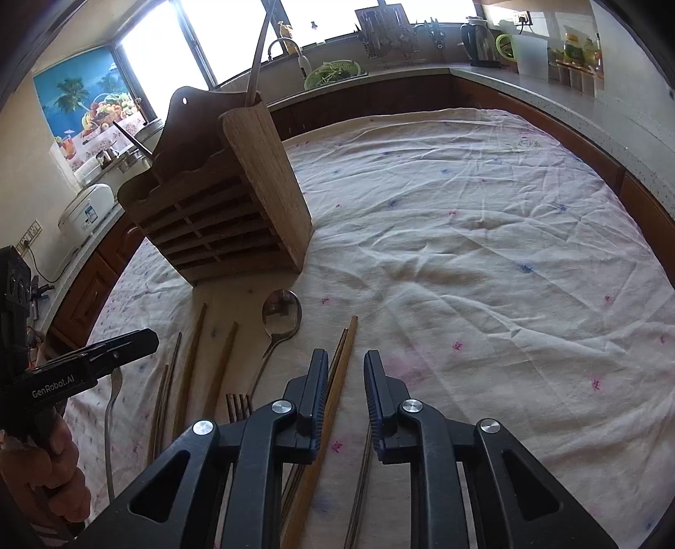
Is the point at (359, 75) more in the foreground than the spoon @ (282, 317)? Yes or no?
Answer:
no
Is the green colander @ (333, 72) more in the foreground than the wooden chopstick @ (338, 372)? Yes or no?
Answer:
no
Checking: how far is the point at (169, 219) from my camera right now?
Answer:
about 17.9 centimeters
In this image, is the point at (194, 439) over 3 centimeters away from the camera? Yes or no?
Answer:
yes
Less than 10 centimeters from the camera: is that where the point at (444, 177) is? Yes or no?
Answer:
no
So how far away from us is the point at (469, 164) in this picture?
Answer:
about 25.0 centimeters
